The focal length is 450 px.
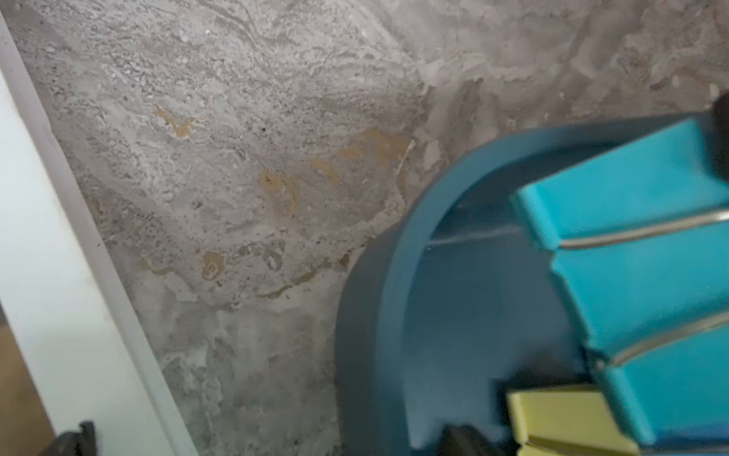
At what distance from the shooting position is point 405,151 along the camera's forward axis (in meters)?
0.170

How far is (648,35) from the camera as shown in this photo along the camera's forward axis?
0.714 feet

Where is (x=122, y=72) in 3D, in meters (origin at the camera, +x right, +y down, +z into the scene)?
(-0.081, -0.048, 0.134)

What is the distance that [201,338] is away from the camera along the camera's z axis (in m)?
0.137

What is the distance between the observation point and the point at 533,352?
0.582 feet

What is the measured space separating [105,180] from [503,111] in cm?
14.8

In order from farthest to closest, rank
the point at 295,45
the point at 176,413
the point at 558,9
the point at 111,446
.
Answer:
1. the point at 558,9
2. the point at 295,45
3. the point at 176,413
4. the point at 111,446

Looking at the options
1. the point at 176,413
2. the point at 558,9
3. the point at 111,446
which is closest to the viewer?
the point at 111,446

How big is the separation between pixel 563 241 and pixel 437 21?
11.3 centimetres

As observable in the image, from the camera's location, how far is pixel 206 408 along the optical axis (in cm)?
13.6

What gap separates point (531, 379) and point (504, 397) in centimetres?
1.2

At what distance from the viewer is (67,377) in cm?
8.9

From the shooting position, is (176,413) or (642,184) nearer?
(642,184)

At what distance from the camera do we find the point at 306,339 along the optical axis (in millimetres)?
150

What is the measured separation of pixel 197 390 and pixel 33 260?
6.5cm

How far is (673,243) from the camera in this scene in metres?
0.094

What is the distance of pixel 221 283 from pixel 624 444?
127mm

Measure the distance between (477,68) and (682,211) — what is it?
0.109 meters

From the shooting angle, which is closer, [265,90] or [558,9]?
[265,90]

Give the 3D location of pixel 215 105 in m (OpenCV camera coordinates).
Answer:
(-0.051, -0.039, 0.145)

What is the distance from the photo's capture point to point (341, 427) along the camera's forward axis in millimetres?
151

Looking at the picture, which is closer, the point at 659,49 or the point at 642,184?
the point at 642,184

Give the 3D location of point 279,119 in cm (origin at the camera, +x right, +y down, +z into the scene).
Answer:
(-3.0, -3.6, 15.3)
